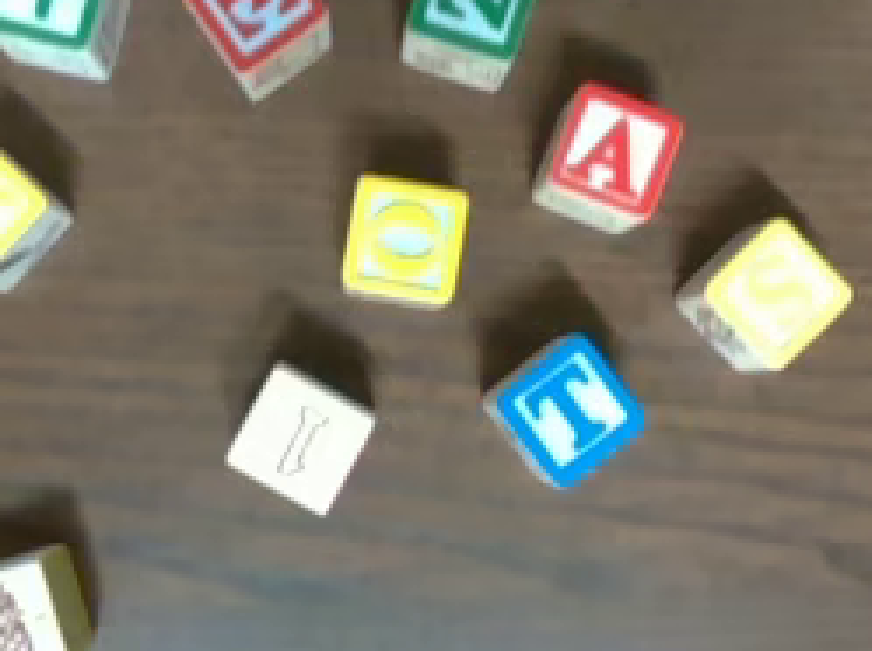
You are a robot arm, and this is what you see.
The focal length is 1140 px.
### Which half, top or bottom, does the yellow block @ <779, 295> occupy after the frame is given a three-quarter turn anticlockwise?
bottom

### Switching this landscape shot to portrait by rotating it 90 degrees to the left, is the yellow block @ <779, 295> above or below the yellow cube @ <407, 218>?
above

